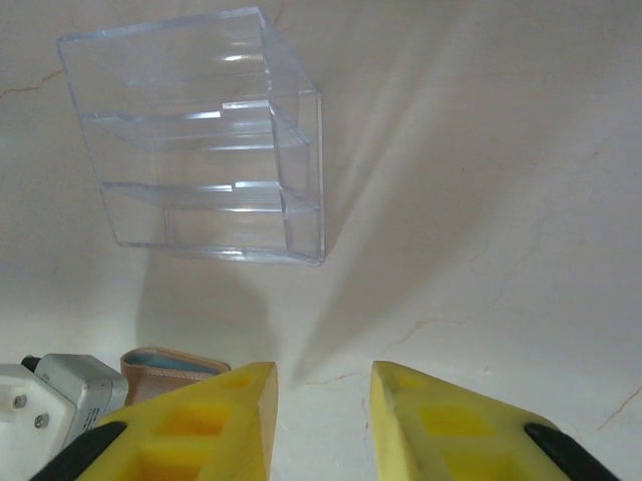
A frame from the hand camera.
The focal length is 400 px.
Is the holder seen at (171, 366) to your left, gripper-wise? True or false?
True

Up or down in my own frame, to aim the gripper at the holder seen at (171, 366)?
down

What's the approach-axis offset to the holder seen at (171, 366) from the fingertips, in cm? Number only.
13.6

